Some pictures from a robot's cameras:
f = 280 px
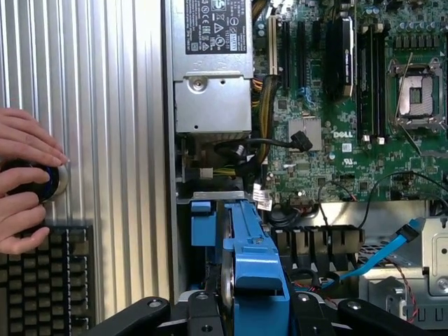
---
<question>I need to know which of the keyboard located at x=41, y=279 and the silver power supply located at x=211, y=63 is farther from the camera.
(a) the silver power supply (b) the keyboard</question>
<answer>(b)</answer>
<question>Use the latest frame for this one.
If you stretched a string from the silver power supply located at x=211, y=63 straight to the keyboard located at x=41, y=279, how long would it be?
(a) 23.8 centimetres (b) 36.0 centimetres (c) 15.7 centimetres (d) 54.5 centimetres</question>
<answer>(b)</answer>
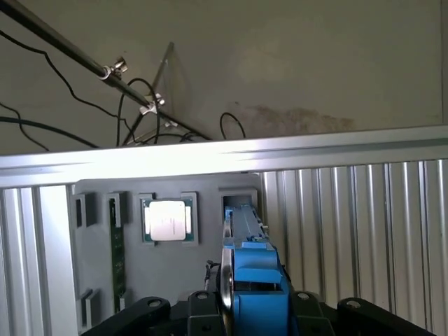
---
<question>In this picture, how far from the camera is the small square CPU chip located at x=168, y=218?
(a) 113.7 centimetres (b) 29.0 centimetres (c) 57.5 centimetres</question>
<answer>(b)</answer>
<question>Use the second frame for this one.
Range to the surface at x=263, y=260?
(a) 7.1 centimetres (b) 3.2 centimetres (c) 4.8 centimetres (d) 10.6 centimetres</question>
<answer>(d)</answer>
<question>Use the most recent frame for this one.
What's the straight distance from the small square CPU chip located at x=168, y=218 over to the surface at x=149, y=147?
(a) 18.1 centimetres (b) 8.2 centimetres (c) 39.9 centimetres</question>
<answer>(b)</answer>
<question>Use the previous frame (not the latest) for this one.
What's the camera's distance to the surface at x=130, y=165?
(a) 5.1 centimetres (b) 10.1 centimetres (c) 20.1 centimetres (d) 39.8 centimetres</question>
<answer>(d)</answer>
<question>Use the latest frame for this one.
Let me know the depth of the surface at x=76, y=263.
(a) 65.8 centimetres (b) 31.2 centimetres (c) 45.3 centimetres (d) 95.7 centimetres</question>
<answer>(b)</answer>
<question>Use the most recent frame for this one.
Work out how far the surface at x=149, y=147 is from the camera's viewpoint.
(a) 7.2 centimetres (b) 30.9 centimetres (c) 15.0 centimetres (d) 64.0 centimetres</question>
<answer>(b)</answer>
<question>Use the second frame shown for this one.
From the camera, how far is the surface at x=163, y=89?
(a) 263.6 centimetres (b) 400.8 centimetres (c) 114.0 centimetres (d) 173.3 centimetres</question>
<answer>(c)</answer>
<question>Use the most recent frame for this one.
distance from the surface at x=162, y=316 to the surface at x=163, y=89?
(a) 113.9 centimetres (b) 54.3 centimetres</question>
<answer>(a)</answer>
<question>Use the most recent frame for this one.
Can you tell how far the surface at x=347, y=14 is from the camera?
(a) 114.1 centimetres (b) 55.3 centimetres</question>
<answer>(a)</answer>
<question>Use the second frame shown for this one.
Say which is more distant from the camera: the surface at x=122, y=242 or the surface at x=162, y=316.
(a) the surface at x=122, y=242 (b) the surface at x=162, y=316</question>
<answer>(a)</answer>
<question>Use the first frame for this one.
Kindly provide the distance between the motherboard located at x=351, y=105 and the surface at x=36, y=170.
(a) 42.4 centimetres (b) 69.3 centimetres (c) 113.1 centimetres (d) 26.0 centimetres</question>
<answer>(a)</answer>
